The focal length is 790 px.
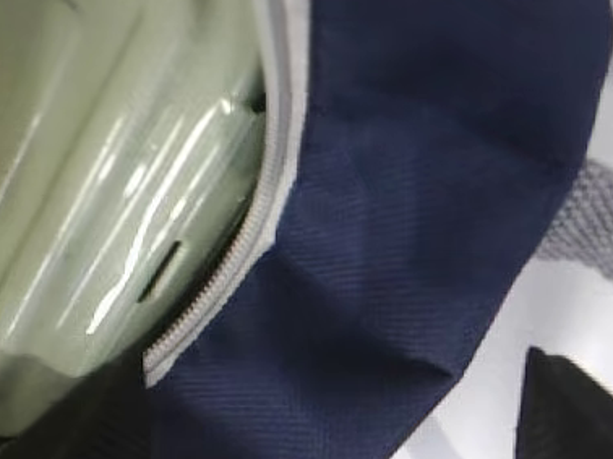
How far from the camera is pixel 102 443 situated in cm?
10.0

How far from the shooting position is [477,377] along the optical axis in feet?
0.694

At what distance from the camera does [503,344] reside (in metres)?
0.207

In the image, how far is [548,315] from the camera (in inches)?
7.94

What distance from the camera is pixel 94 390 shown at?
10.5 cm

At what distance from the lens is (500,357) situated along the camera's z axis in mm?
208

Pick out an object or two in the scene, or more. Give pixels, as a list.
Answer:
- lunch box (75, 128)

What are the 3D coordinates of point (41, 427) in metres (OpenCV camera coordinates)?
(-0.031, 0.024, 0.096)

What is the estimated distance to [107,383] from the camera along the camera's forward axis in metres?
0.107

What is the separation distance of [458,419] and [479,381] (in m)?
0.013

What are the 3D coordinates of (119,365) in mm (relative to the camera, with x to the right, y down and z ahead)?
(-26, 19, 113)

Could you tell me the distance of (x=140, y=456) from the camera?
117 millimetres
